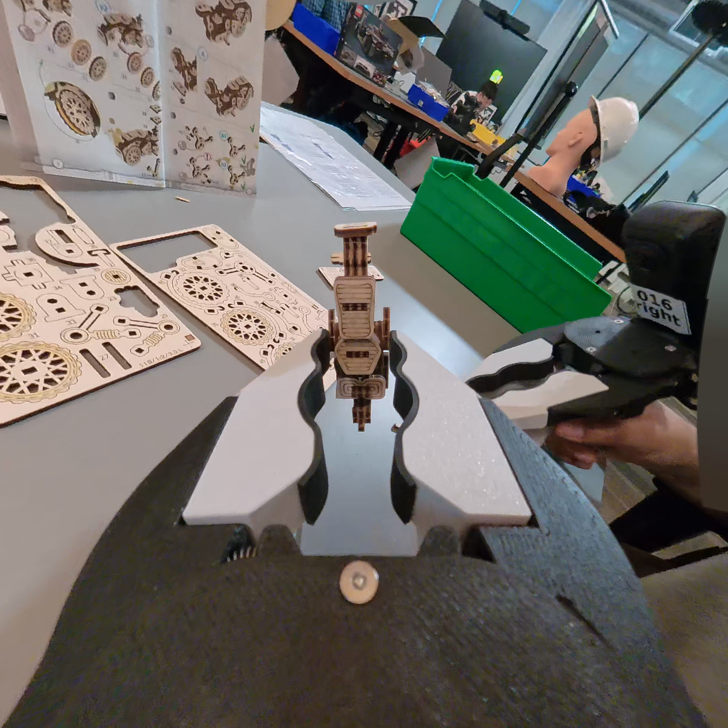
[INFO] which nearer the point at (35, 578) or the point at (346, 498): The point at (35, 578)
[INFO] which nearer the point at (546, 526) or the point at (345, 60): The point at (546, 526)
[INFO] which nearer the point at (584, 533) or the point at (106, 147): The point at (584, 533)
